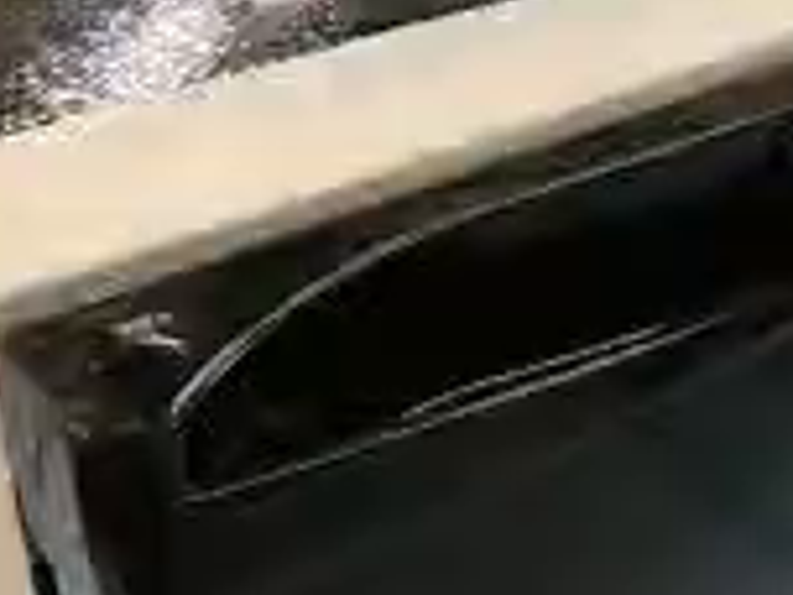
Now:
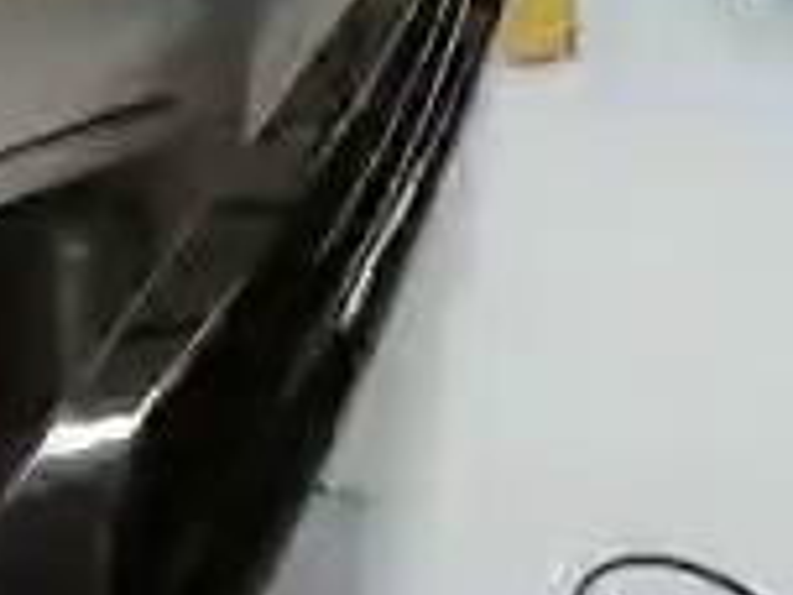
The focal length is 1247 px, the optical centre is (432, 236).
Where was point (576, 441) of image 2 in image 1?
out of view
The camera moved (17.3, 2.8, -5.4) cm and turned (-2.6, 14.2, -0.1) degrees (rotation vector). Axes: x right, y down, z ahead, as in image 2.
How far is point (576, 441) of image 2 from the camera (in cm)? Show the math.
Match in image 1: out of view, so can't triangulate
Depth by eye ≈ 145.4 cm
